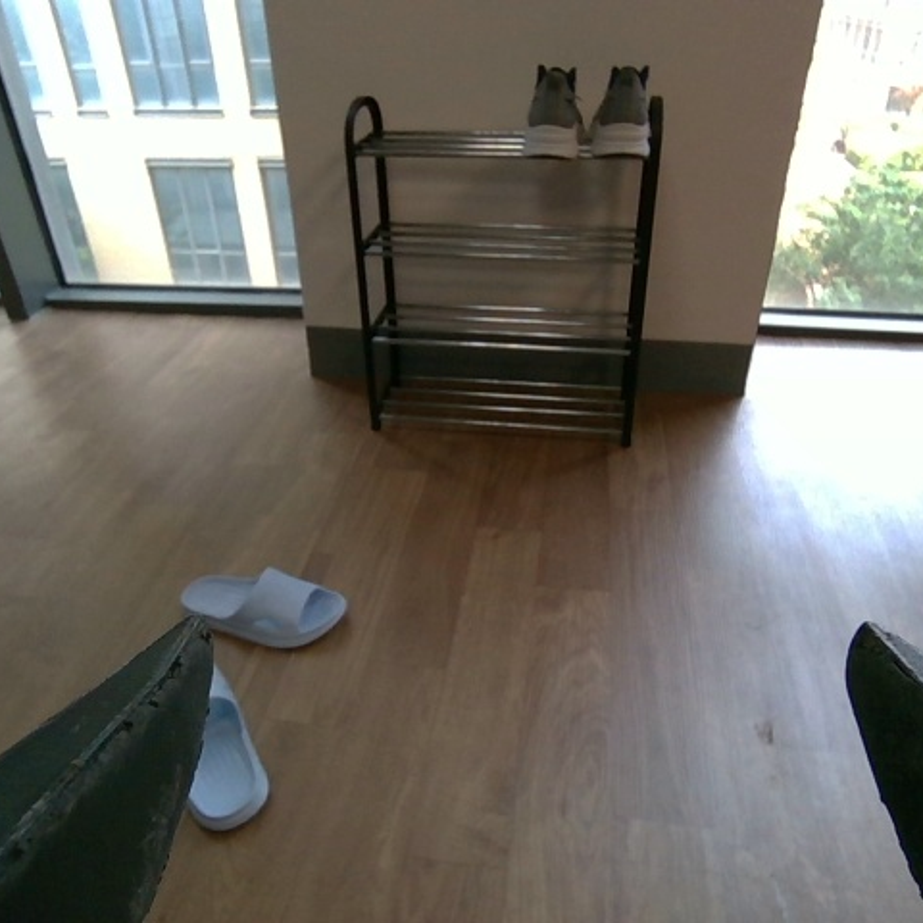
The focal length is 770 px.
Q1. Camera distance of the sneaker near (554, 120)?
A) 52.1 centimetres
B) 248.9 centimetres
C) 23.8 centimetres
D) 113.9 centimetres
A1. D

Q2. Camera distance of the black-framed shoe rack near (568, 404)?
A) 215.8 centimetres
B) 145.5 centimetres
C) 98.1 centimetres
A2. B

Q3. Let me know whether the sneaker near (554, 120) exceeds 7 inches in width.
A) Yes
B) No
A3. B

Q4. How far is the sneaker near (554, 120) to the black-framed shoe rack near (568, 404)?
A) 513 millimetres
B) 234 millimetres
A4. A

